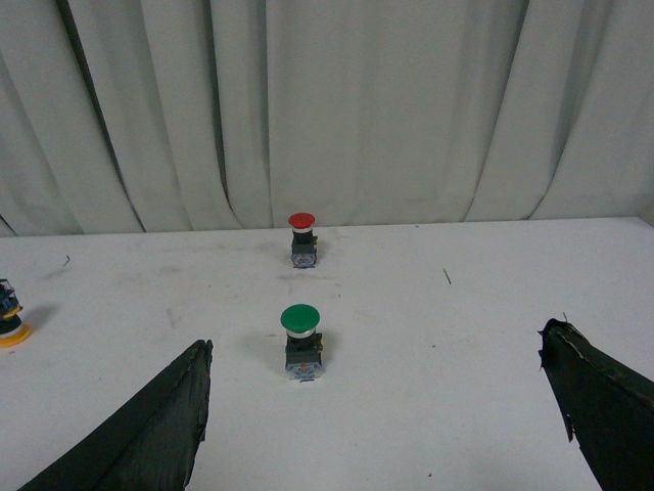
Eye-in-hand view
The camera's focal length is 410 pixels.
1. Camera distance of the spot at (x=600, y=94)? A rough figure will do.
roughly 57 centimeters
2. Need the closer of the spot at (x=143, y=435) and the spot at (x=196, y=296) to the camera.
the spot at (x=143, y=435)
3. What's the z-distance of the spot at (x=632, y=415) from the camera? A rough figure will do.
roughly 7 centimeters
4. How far away from the viewer does the spot at (x=281, y=130) sit? A rough figure will do.
roughly 60 centimeters
5. From the camera, how far is the spot at (x=129, y=323)? A rough figure will do.
roughly 51 centimeters
6. Quick check: how far is the spot at (x=600, y=94) from the spot at (x=129, y=323)? A rough figure will do.
roughly 71 centimeters
